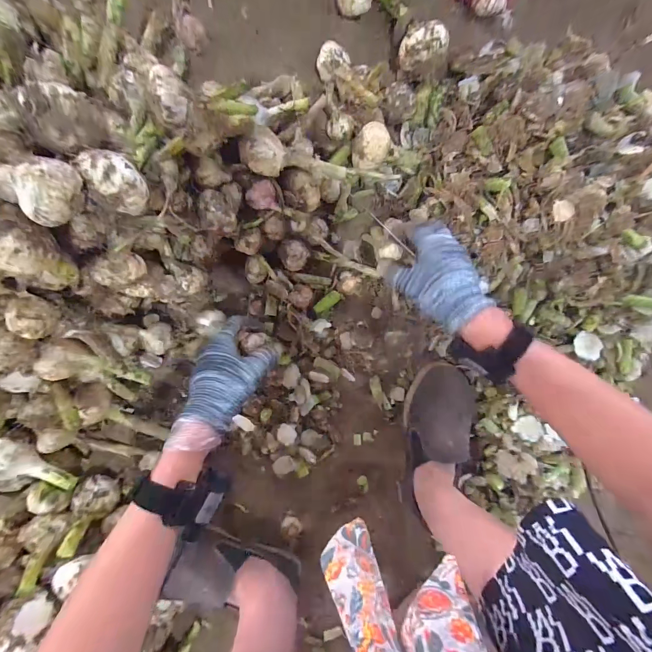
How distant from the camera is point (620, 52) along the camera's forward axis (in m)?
0.476

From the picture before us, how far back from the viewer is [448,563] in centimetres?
27.5

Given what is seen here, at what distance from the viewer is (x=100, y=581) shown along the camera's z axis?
253mm

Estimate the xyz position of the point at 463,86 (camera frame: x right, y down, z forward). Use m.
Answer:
(0.187, -0.324, 0.435)

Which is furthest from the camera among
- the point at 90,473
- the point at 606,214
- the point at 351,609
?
the point at 90,473

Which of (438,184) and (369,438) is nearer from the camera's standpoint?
(438,184)

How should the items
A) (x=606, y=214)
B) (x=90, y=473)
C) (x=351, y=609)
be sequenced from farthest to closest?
(x=90, y=473)
(x=606, y=214)
(x=351, y=609)

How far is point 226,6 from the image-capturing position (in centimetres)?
40.9

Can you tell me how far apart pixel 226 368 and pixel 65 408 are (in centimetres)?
21.6

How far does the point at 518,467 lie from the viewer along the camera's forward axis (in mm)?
495

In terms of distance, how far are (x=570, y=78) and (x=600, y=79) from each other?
3.8 centimetres

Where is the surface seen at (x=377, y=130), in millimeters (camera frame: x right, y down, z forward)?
(63, -239, 392)

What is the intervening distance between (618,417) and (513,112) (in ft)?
1.251

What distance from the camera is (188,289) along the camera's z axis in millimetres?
384

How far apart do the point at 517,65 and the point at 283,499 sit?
0.711 meters

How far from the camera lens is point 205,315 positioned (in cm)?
41.5

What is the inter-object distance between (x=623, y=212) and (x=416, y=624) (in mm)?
501

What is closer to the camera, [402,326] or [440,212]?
[440,212]

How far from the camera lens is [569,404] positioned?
29.1cm

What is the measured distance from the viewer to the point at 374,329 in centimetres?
47.2

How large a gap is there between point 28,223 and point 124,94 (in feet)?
0.488

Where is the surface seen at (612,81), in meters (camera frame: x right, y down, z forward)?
(0.367, -0.313, 0.411)

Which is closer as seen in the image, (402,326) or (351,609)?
(351,609)
